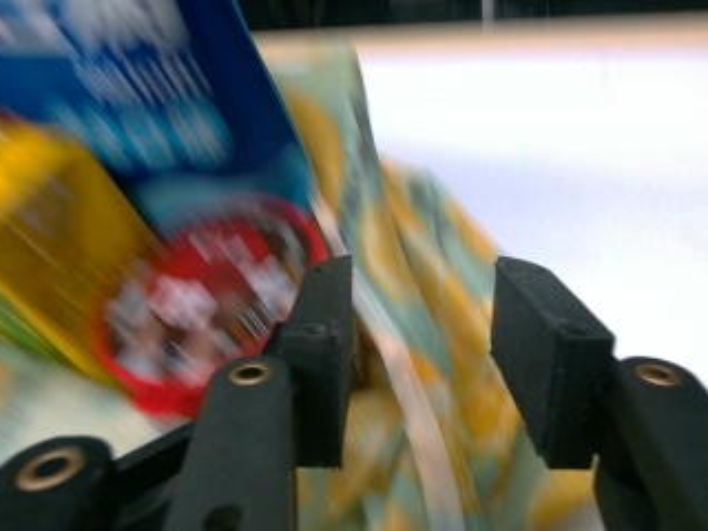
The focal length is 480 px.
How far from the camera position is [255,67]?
5.38 inches

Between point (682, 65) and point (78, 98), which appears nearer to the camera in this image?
point (78, 98)

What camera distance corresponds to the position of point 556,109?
29.8cm

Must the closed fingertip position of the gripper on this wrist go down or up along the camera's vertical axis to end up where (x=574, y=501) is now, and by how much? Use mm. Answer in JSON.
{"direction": "down", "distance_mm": 63}

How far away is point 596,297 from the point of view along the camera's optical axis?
19.5cm

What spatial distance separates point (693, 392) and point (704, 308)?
0.153 meters

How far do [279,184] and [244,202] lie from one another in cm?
1.2

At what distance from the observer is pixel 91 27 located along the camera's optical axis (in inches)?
4.89

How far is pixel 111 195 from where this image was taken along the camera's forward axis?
5.72 inches

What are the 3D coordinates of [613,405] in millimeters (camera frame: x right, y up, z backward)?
(36, -20, -65)

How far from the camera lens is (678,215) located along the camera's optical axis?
217 mm

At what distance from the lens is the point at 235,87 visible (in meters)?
0.136

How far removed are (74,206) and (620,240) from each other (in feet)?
0.702

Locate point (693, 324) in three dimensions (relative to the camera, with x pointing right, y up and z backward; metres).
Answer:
(0.131, -0.023, -0.178)

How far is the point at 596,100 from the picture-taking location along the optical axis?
29.7 centimetres

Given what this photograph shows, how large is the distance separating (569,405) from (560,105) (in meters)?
0.282

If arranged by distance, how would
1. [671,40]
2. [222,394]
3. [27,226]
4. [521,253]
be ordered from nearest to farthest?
[222,394]
[27,226]
[521,253]
[671,40]

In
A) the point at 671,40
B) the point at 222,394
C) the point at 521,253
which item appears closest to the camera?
the point at 222,394

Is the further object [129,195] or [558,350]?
[129,195]

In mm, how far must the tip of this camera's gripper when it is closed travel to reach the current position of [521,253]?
126

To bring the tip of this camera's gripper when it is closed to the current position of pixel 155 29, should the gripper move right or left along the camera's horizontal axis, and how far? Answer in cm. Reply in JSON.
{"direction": "left", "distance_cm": 6.5}

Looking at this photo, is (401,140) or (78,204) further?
(401,140)

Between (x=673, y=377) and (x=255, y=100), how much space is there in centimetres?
12.3

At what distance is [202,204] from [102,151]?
0.031 metres

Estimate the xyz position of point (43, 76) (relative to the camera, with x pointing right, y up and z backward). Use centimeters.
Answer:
(-8.4, 5.1, -13.5)

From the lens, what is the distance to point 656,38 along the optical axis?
34.1 cm

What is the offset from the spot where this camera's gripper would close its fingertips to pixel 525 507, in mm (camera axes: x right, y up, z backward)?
(36, -66, -28)
